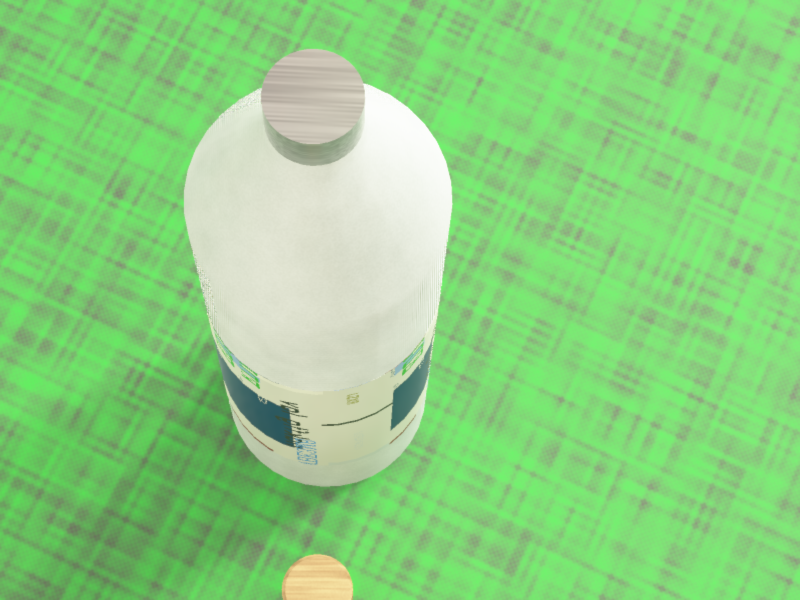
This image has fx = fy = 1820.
closer: the bottle at [321, 266] or the point at [656, 270]: The bottle at [321, 266]
point-to-point distance the bottle at [321, 266]–the point at [393, 362]: 9.5cm
the point at [211, 370]–the point at [219, 234] distance: 25.0cm
depth to the point at [307, 93]: 52.2cm
point-to-point distance the point at [307, 93]–the point at [658, 469]: 34.7cm
deeper of the point at [219, 234] and the point at [443, 144]: The point at [443, 144]
